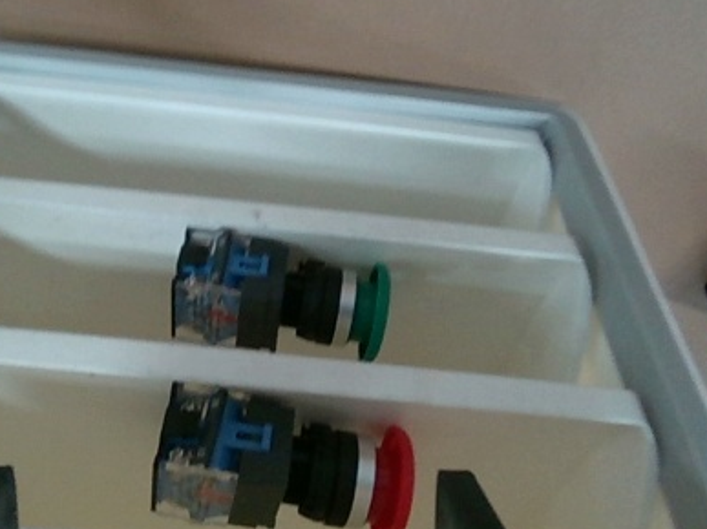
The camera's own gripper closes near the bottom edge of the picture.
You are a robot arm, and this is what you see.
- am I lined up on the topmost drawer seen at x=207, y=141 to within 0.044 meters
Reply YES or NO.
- NO
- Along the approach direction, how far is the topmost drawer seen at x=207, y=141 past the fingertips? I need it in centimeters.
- 16.0 centimeters
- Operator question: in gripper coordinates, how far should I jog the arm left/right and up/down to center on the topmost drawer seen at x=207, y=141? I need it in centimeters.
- left 1.9 centimeters / up 9.3 centimeters
